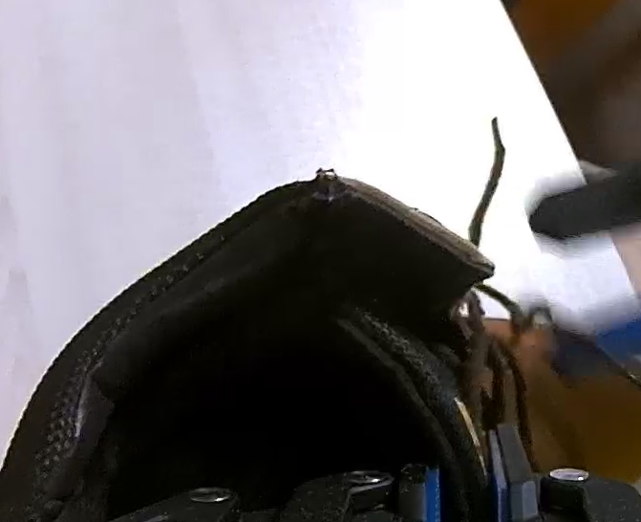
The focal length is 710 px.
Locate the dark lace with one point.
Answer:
[490,178]

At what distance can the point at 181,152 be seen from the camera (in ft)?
1.016

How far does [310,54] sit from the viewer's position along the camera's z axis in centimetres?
35.4

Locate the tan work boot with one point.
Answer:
(612,407)

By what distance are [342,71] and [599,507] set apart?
0.303 meters

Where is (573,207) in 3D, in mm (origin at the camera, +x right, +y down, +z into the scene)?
(67, -14, 183)

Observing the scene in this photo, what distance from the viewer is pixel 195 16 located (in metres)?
0.340

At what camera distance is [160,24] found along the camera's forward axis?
0.332 meters

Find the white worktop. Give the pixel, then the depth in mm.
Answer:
[154,44], 327 mm

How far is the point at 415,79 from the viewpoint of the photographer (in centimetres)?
36.9

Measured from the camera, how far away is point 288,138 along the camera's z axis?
1.082 ft

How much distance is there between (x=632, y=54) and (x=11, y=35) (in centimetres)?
158.0

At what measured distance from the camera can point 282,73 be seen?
0.344 metres

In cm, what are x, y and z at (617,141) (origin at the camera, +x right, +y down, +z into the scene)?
(62.2, -25.9, 141.0)

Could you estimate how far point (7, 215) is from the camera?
274 mm
